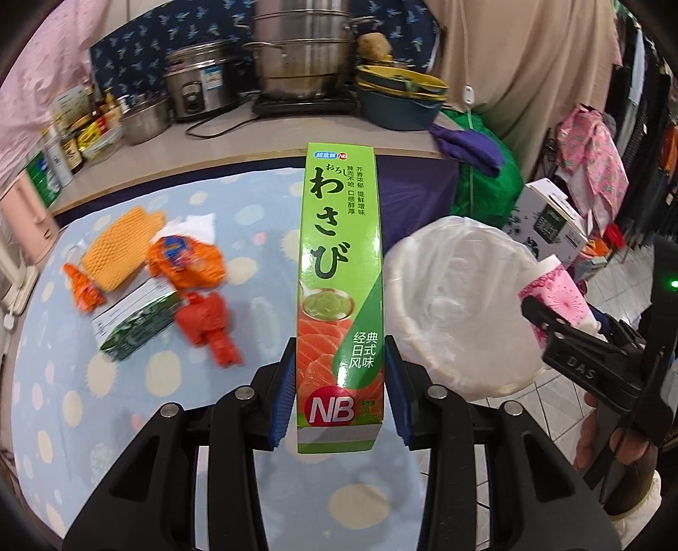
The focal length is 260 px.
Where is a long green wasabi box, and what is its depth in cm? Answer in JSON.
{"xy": [341, 271], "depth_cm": 11.6}
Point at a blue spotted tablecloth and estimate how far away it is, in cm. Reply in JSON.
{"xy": [164, 374], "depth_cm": 22.3}
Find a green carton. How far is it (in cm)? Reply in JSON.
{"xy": [136, 324], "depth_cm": 21.8}
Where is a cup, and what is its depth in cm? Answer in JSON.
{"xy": [559, 299], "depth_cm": 15.4}
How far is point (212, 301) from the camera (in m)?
0.240
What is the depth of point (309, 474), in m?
0.184
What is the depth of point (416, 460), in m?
0.204
